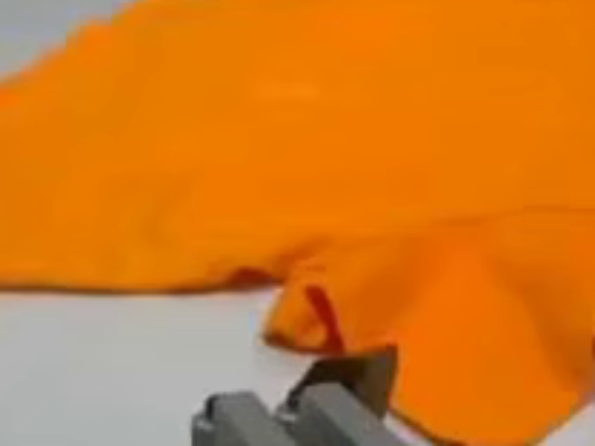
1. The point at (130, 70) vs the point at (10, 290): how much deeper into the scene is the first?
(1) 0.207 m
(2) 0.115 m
1
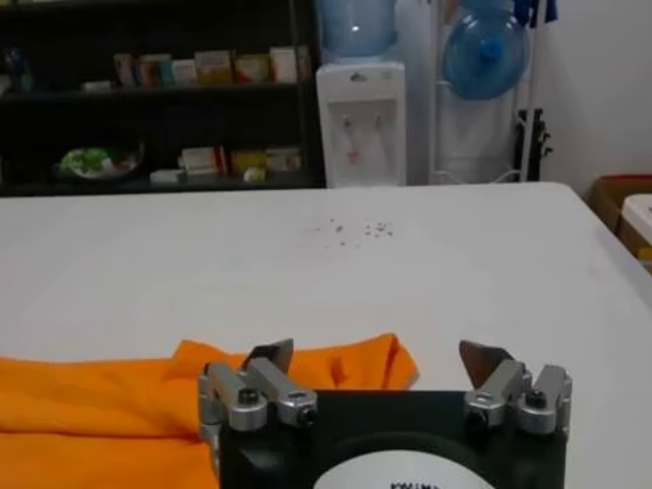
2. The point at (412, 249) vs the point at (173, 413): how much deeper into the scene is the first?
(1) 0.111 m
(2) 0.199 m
2
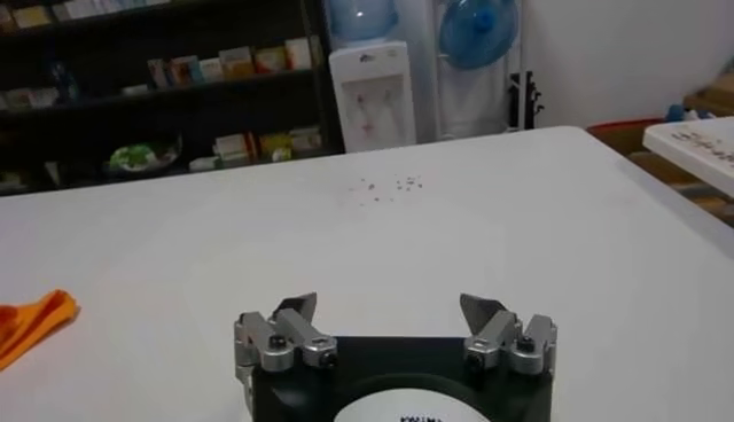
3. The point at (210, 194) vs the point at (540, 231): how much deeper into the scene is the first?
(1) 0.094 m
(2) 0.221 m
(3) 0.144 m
2
